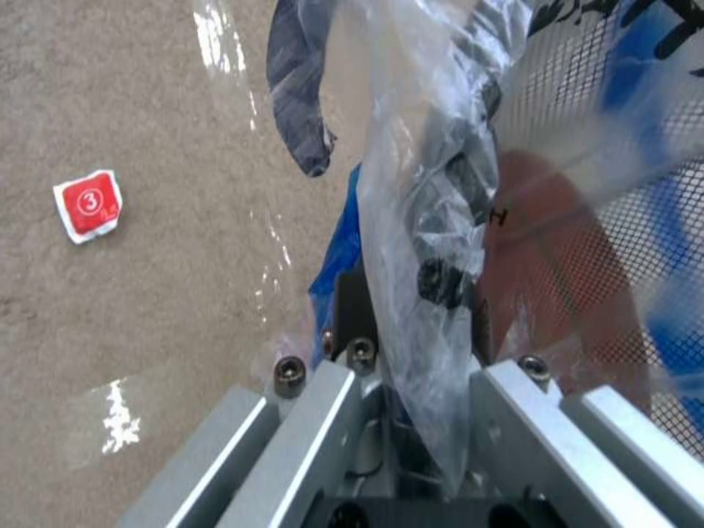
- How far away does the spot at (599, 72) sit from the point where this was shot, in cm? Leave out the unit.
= 15.9
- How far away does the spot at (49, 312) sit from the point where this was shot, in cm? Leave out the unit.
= 29.1
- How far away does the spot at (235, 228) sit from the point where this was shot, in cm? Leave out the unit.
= 35.6
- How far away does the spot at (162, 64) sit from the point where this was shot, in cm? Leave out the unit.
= 36.5
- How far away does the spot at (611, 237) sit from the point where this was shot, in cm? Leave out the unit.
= 19.4
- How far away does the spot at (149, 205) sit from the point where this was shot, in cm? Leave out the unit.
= 33.4
